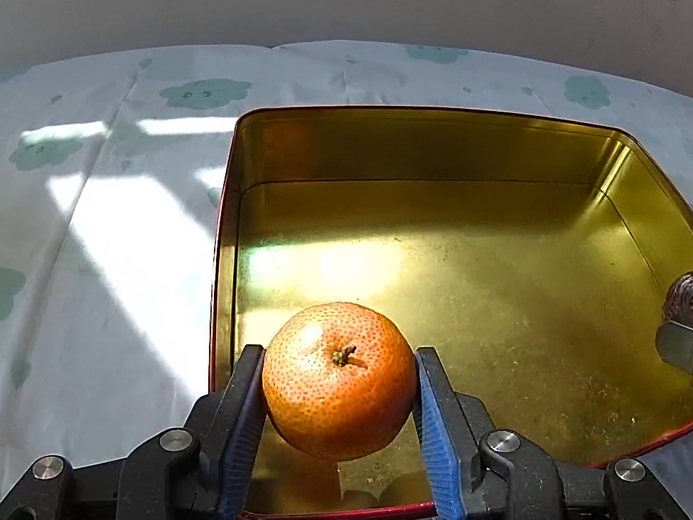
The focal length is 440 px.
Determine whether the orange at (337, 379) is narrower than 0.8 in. nope
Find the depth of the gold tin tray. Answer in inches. 8.7 in
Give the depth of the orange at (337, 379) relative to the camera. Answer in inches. 3.8 in
